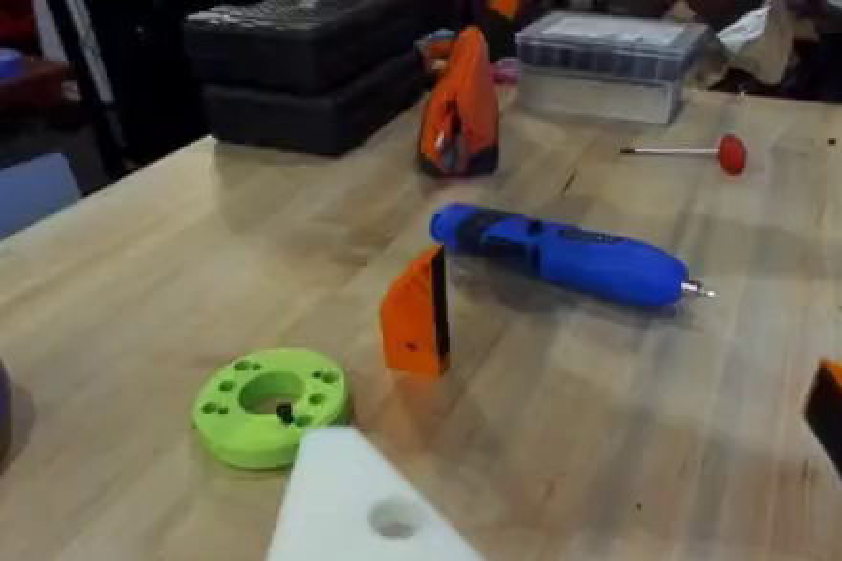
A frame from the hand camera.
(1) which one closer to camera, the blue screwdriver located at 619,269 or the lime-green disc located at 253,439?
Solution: That's the lime-green disc.
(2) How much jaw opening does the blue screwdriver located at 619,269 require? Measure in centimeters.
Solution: That'd be about 4.3 centimeters.
